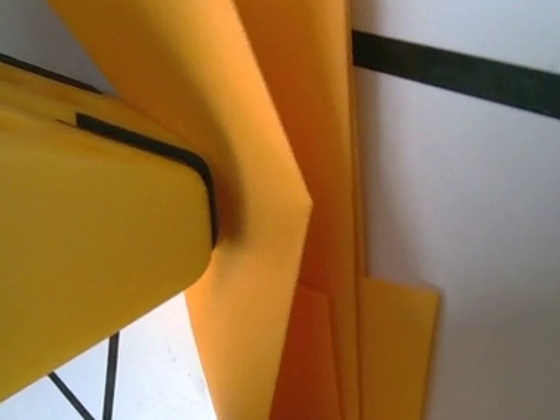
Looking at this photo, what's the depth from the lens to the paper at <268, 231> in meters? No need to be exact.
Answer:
0.08 m
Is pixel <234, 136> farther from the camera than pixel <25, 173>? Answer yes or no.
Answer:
yes
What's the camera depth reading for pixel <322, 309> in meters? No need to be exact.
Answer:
0.08 m
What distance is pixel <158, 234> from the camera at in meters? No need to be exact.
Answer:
0.07 m
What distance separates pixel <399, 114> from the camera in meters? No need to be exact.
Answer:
0.07 m
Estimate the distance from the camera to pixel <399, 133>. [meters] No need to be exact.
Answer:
0.07 m
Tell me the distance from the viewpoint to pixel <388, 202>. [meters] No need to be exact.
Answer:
0.07 m
